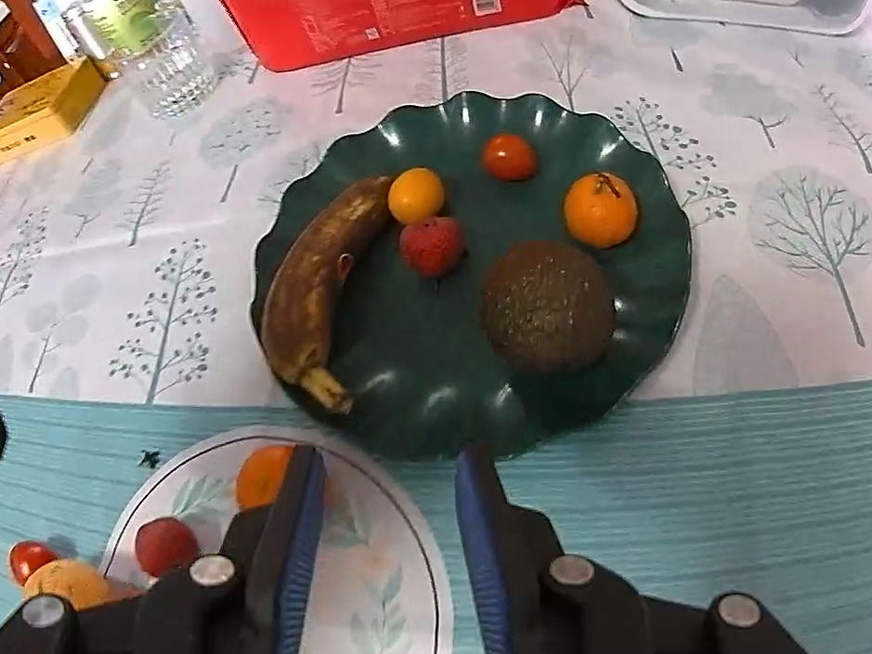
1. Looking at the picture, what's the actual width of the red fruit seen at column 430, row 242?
I'd say 3.3 centimetres.
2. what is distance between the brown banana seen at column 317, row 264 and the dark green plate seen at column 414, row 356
7.0 centimetres
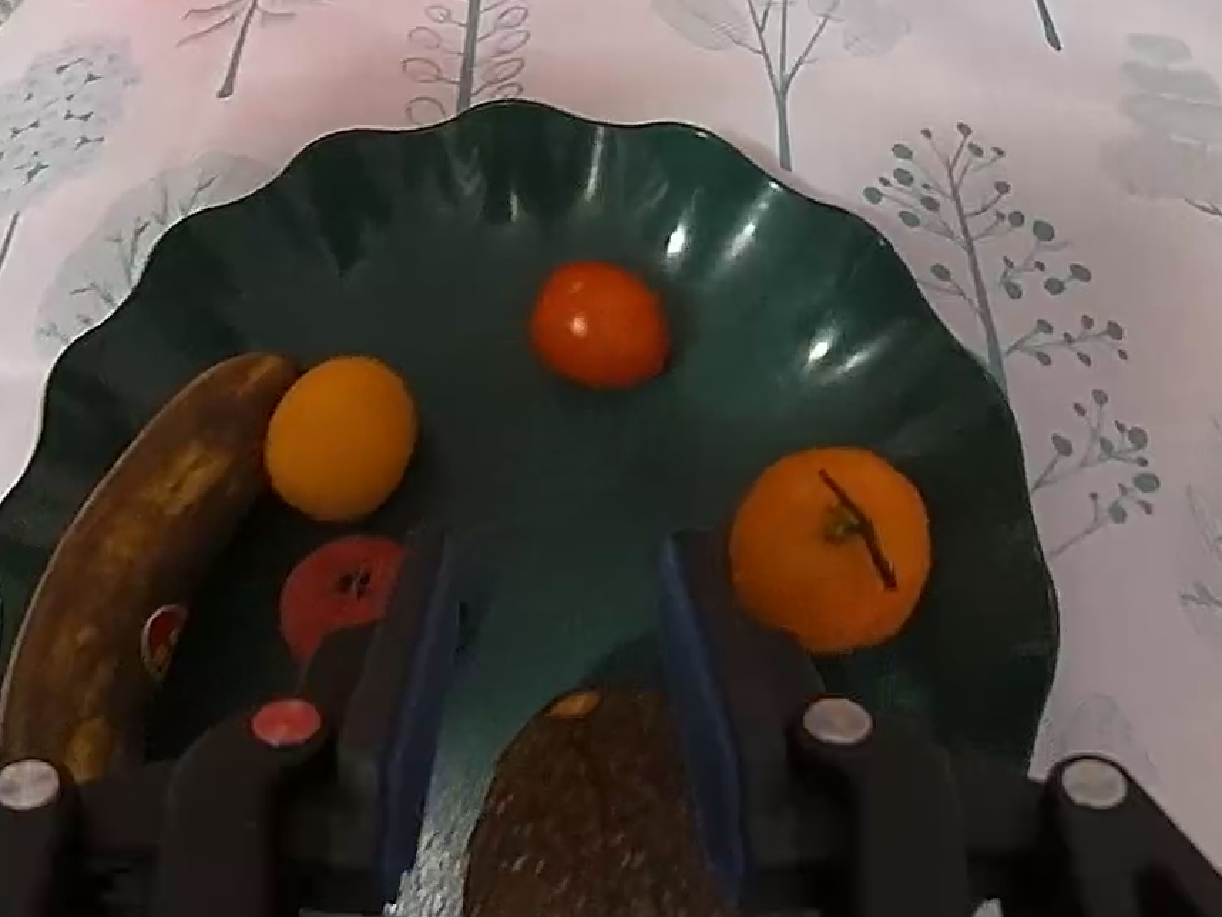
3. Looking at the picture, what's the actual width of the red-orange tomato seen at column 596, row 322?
I'd say 3.0 centimetres.
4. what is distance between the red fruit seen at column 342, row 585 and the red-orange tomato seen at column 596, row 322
7.5 centimetres
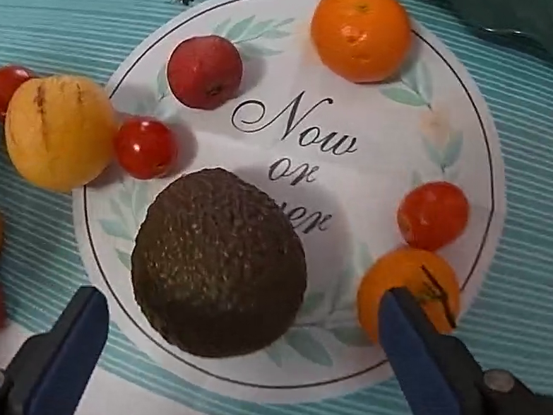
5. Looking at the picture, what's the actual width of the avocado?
I'd say 5.9 centimetres.
